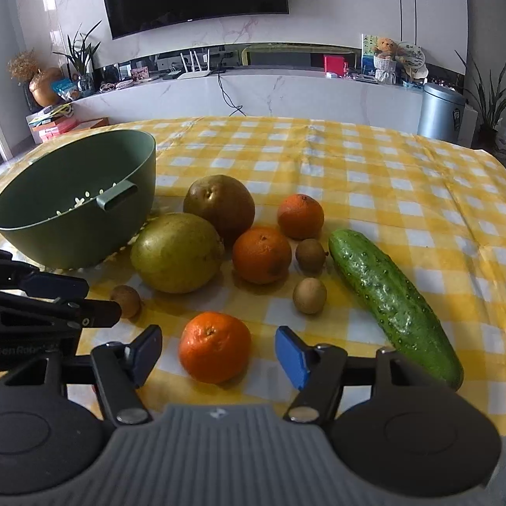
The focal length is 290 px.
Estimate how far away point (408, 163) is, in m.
0.36
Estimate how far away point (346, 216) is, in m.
0.28
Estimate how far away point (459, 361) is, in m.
0.13
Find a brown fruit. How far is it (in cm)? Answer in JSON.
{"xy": [129, 299], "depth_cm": 21.5}
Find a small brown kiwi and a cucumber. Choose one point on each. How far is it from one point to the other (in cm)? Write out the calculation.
Small brown kiwi: at (310, 255), depth ≈ 22.6 cm
Cucumber: at (405, 317), depth ≈ 15.8 cm
Gap across the image ≈ 6.2 cm
Depth gap = 22.6 - 15.8 = 6.8 cm
Total distance = sqrt(gap across the image^2 + depth gap^2) = sqrt(6.2^2 + 6.8^2) = 9.2 cm
